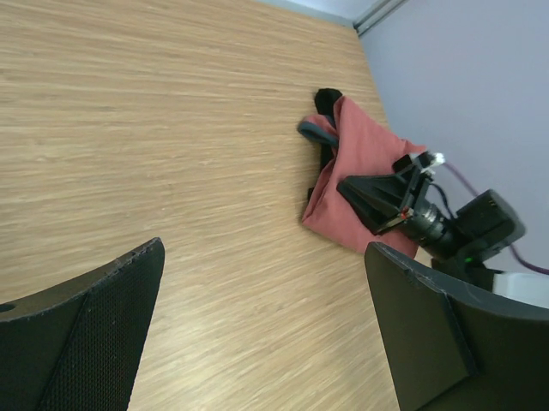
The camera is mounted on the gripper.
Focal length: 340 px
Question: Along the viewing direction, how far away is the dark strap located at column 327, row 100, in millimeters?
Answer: 540 millimeters

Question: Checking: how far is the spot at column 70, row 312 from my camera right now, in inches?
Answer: 3.1 inches

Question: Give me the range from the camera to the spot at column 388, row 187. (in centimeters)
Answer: 44.5 centimeters

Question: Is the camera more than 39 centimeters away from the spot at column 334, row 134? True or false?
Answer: true

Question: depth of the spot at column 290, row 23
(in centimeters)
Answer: 57.4 centimeters

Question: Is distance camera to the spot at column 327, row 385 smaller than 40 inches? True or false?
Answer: true

